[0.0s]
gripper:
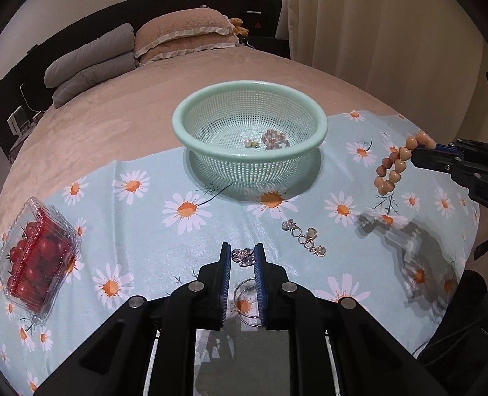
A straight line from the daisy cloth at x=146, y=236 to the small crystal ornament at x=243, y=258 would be 11cm long.
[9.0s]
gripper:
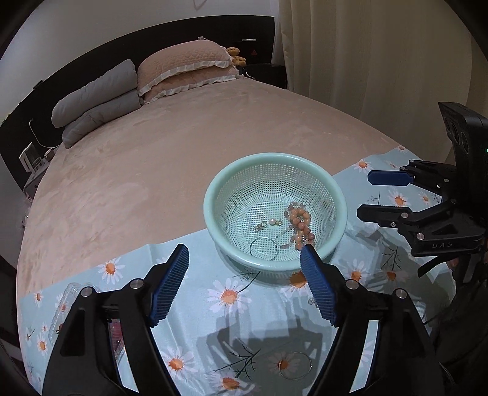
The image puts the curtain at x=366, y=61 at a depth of 73cm.
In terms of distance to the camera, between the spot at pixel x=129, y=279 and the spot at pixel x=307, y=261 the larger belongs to the spot at pixel x=129, y=279.
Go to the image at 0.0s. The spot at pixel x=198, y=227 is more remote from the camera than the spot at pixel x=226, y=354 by 8cm.
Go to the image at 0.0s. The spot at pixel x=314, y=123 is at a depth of 25cm.
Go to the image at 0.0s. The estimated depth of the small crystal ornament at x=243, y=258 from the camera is 20cm.
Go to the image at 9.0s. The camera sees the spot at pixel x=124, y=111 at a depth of 90cm.
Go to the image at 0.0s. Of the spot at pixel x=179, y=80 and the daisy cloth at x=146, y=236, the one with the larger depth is the spot at pixel x=179, y=80.
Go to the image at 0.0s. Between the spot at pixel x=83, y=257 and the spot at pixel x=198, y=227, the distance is 16cm.
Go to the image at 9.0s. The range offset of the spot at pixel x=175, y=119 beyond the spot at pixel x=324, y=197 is 39cm.
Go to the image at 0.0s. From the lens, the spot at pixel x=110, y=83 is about 70cm away.
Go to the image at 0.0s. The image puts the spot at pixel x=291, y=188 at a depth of 26cm.
